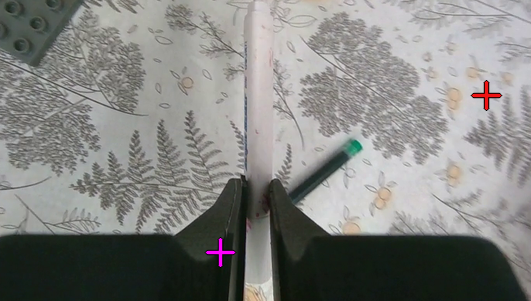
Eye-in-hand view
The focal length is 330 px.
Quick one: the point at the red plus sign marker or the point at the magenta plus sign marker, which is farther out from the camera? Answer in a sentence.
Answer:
Of the point at the magenta plus sign marker and the point at the red plus sign marker, the one sitting further away is the point at the red plus sign marker.
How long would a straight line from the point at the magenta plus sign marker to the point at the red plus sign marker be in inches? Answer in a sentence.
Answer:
From the point at the magenta plus sign marker to the point at the red plus sign marker it is 10.9 inches.
